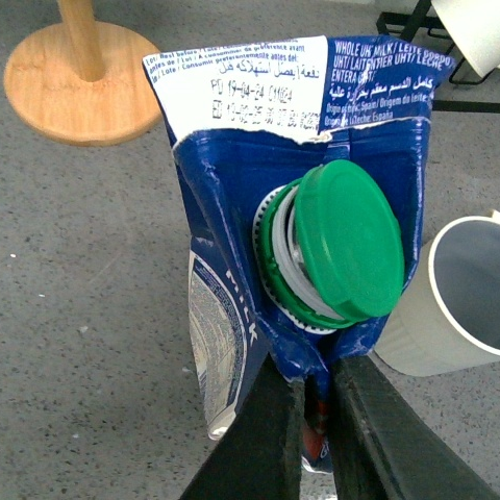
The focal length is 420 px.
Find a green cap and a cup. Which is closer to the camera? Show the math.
Green cap: at (349, 239), depth ~ 7.3 cm
Cup: at (481, 301), depth ~ 27.8 cm
Depths: 7.3 < 27.8
Closer to the camera: green cap
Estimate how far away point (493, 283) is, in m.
0.269
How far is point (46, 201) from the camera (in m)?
0.298
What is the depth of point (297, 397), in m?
0.072
